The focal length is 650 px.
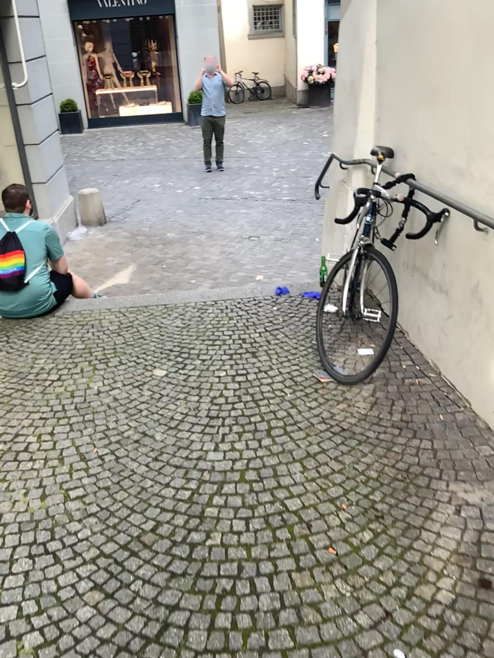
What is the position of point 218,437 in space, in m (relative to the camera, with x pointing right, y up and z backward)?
(-0.12, -0.47, -2.82)

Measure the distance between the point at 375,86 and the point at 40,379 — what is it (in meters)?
2.65

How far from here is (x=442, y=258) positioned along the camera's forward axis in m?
3.02

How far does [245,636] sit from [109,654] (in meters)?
0.38

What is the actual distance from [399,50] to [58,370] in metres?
2.50

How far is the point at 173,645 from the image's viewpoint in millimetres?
1774

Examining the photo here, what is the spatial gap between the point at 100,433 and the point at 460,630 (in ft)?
5.60

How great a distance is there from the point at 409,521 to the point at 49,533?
1.25 meters

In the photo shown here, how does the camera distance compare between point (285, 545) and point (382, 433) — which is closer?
point (285, 545)

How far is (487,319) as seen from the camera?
2.63 m

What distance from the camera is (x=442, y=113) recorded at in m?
2.93

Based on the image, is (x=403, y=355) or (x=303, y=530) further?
(x=403, y=355)

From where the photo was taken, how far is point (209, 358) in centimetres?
360

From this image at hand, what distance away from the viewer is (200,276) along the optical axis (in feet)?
16.3

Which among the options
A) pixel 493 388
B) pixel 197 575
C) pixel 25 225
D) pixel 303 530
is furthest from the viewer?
pixel 25 225

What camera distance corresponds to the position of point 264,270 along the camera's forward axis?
5005 millimetres

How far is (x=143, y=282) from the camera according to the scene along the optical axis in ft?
16.0

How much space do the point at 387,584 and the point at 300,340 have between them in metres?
1.96

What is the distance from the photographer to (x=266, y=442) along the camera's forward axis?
2.75 meters

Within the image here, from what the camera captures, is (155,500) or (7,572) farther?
(155,500)

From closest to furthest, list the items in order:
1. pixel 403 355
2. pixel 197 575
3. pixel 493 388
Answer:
pixel 197 575 → pixel 493 388 → pixel 403 355

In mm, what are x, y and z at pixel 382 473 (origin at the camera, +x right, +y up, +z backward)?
(515, -552, -2475)

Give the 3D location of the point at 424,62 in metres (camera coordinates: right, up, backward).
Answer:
(0.84, 1.26, -3.10)
